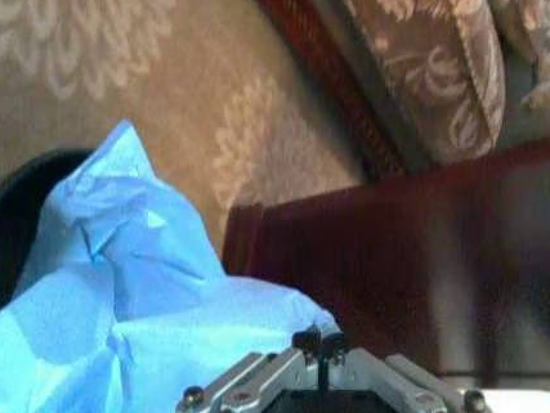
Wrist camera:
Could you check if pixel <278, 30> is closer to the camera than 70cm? no
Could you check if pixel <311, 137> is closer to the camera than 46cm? no
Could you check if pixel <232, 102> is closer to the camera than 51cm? no
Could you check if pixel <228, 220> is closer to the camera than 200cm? yes
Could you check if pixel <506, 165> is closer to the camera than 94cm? yes
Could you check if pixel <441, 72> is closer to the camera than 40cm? no
